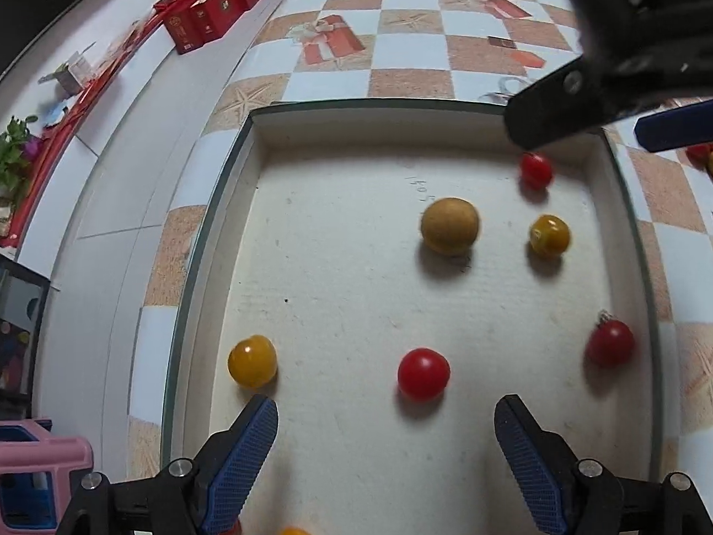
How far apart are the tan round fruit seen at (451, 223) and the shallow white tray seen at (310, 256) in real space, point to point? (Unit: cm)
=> Roughly 7.1 centimetres in a straight line.
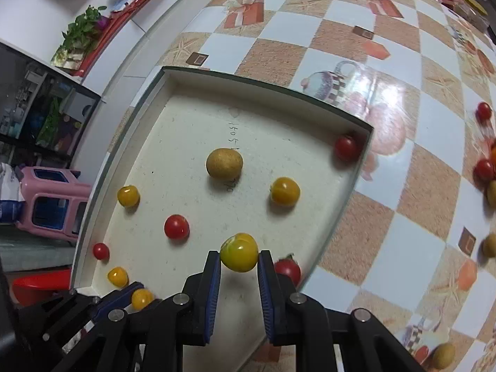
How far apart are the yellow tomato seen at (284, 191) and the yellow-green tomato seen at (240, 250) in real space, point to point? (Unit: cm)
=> Roughly 5.7 centimetres in a straight line.
